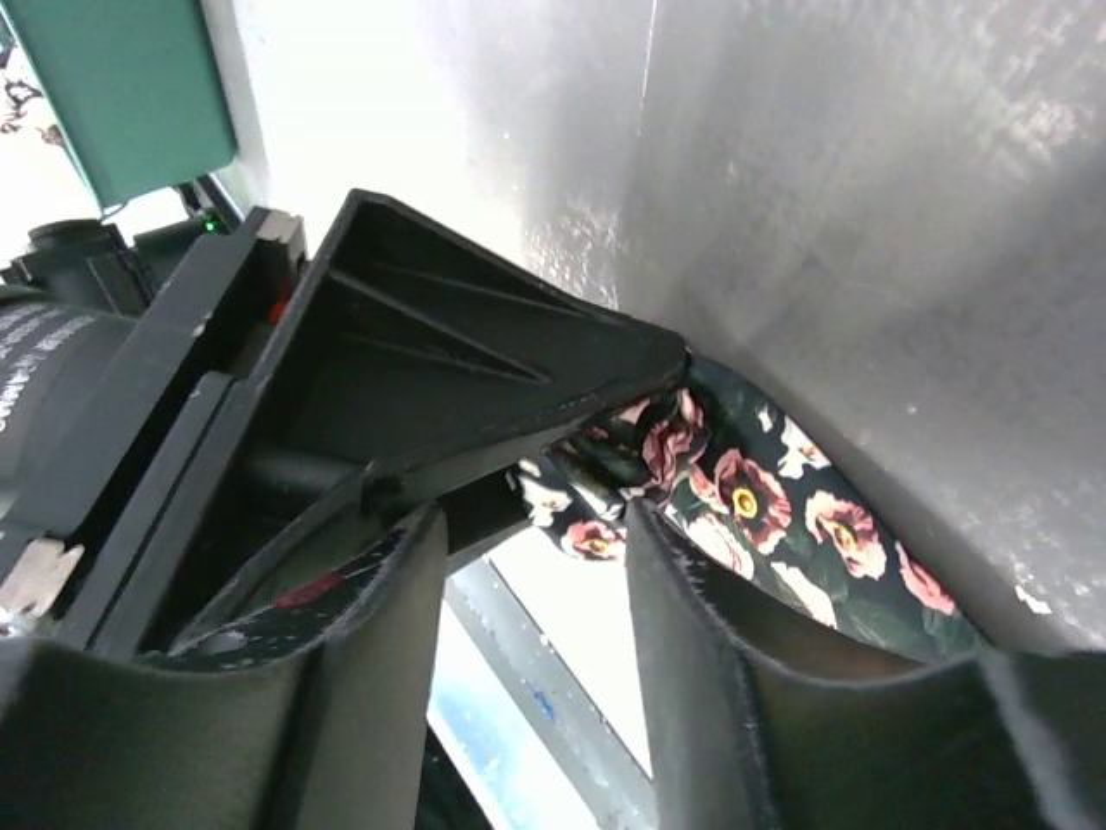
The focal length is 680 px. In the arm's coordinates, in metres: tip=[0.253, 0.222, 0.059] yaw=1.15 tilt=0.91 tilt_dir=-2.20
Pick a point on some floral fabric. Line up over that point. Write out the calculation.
Floral fabric: at (709, 450)
Where the gripper would land: (568, 493)
Offset right in the picture ≈ 0.015 m
Offset up in the picture ≈ 0.008 m
Picture right, in the arm's axes = (cos(yaw), sin(yaw)) = (cos(1.15), sin(1.15)) = (0.408, 0.913)
Picture up, in the arm's axes = (-sin(yaw), cos(yaw)) = (-0.913, 0.408)
Move = offset right × picture right + offset up × picture up = 0.015 × (0.408, 0.913) + 0.008 × (-0.913, 0.408) = (-0.001, 0.017) m
New position = tip + move = (0.253, 0.222) + (-0.001, 0.017) = (0.252, 0.239) m
Length of the move = √((-0.001)² + 0.017²) = 0.017 m
Lined up before moving (within 0.02 m)? 0.017 < 0.02, so yes
